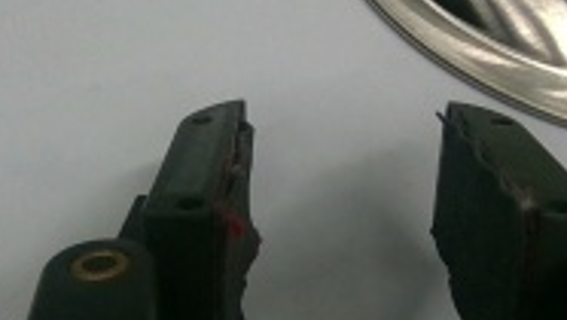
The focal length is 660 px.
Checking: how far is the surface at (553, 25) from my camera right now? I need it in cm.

13.5 centimeters

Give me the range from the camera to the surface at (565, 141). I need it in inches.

4.9 inches

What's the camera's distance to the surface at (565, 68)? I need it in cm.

13.1 centimeters

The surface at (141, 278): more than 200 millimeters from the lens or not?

no

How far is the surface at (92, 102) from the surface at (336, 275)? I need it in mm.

58 millimeters

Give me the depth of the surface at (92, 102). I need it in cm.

12.9 centimeters

